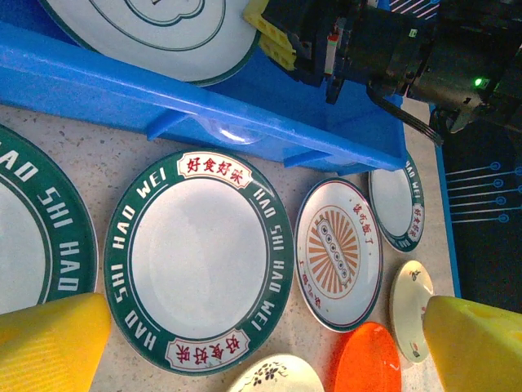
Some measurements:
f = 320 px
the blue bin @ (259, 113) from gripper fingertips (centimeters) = 13.9
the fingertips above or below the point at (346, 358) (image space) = above
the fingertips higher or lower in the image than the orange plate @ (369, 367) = higher
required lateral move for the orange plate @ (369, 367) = right
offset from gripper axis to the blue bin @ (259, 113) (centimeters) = left by 0.5 / up by 2.7
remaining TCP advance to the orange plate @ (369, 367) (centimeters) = 19.5
